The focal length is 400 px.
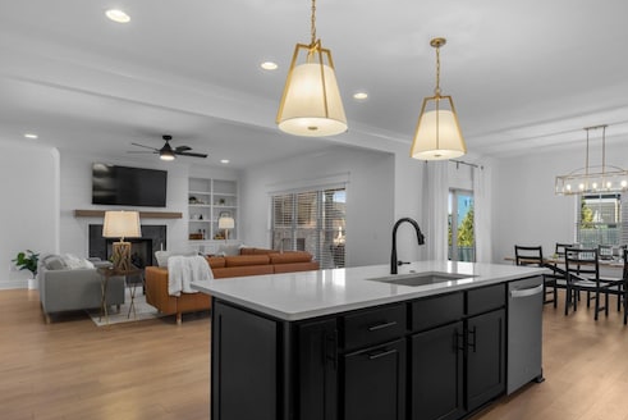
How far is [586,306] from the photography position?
19.0 ft

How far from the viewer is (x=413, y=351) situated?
2.01 meters

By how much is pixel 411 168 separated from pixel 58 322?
558 centimetres

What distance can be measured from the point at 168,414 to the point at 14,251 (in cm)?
710

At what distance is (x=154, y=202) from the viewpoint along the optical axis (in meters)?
8.77

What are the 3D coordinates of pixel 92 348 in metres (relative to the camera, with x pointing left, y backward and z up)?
(2.15, -3.93, -1.36)

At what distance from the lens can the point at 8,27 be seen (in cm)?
330

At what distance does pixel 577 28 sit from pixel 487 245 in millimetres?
5447

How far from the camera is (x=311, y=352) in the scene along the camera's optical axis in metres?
1.60

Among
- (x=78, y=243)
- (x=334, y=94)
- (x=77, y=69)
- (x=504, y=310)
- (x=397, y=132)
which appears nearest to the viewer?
(x=334, y=94)

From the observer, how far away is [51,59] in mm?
3671

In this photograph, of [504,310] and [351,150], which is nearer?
[504,310]

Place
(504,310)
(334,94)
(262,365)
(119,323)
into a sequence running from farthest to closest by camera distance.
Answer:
(119,323)
(504,310)
(334,94)
(262,365)

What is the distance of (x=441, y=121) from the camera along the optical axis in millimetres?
2827

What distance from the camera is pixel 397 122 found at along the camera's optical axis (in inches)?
230

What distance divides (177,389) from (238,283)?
1.33 metres

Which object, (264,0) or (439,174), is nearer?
(264,0)

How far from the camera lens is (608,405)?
2.61m

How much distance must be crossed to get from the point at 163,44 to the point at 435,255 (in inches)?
208

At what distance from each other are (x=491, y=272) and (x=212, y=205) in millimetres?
8374

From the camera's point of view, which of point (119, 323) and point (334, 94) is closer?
point (334, 94)

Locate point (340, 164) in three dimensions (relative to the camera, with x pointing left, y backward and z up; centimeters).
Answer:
(-52, -771, 86)

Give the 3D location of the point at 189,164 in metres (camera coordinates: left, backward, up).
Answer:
(2.92, -9.64, 1.06)
